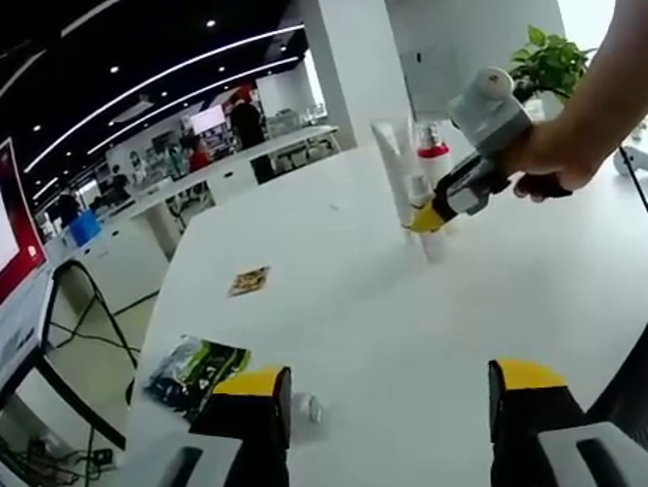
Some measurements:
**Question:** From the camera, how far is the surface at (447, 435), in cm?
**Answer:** About 17.3 cm

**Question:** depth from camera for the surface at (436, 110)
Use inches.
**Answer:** About 119.4 in

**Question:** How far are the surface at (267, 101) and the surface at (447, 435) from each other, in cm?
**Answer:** About 582.4 cm

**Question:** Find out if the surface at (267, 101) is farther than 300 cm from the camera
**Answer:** Yes

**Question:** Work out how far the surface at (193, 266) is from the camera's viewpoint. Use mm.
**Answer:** About 628 mm

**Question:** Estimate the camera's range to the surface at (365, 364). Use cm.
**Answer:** About 26.4 cm

